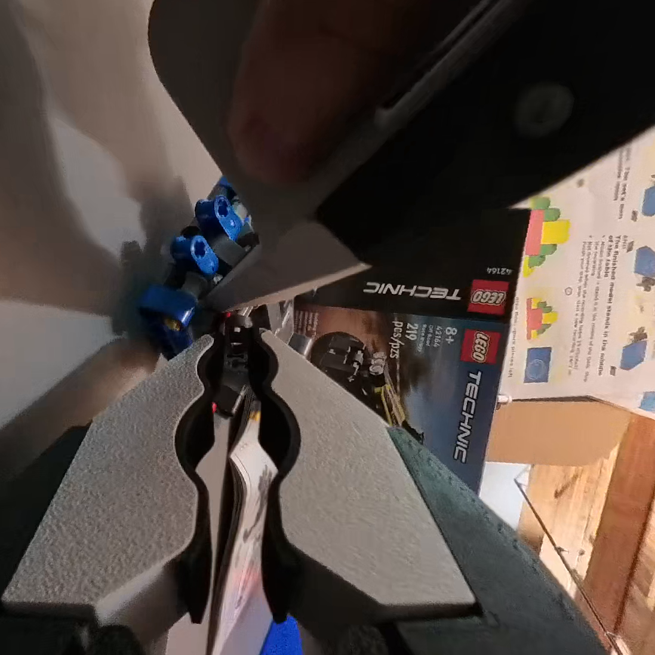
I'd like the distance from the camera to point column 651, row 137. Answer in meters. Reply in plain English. I'd estimate 0.471 m.
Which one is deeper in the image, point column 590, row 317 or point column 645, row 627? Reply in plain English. It's point column 645, row 627.
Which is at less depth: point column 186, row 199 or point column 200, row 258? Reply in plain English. Point column 200, row 258, it seems.
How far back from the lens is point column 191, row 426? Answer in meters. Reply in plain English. It's 0.092 m away.
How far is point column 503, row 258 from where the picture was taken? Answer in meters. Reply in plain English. Its depth is about 0.320 m.
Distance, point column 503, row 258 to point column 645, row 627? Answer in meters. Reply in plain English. It comes to 5.342 m.
